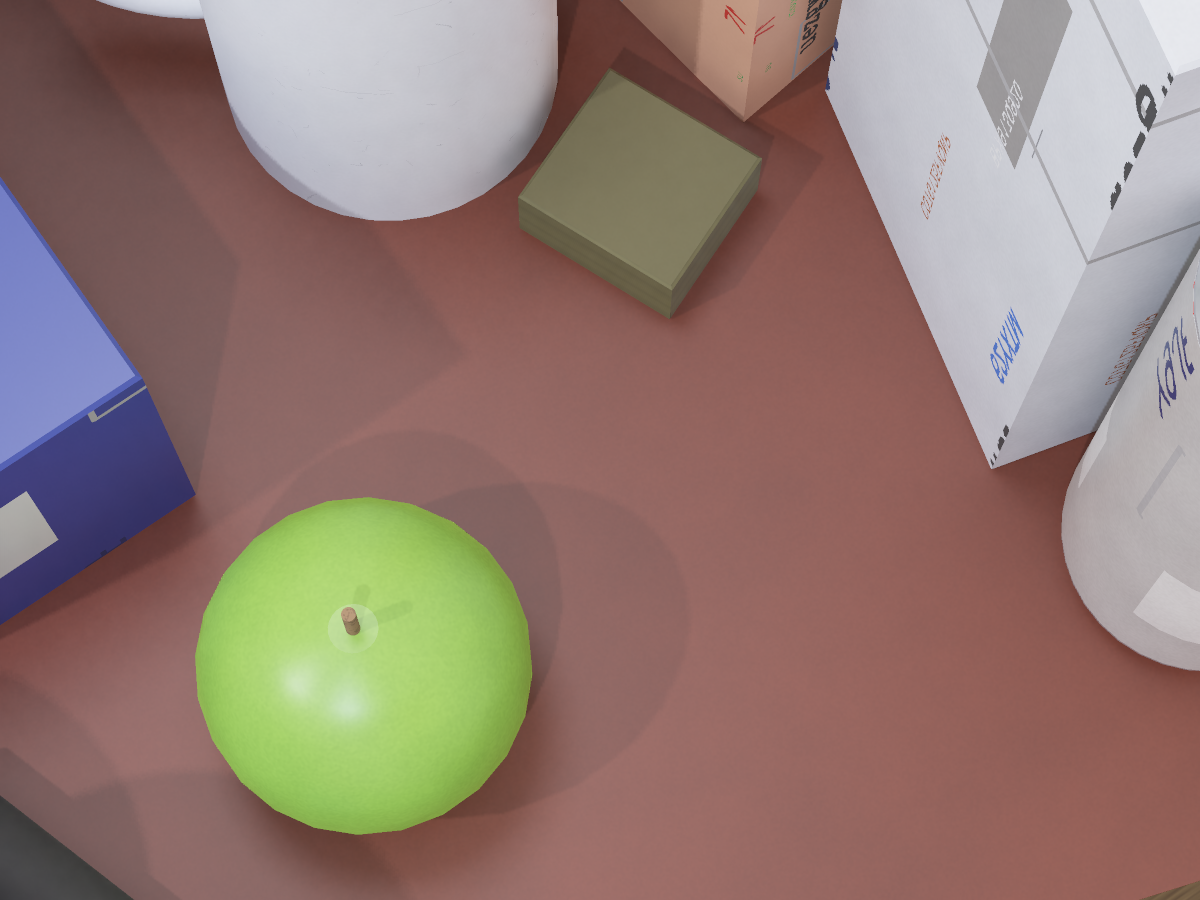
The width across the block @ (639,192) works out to 3.7cm.
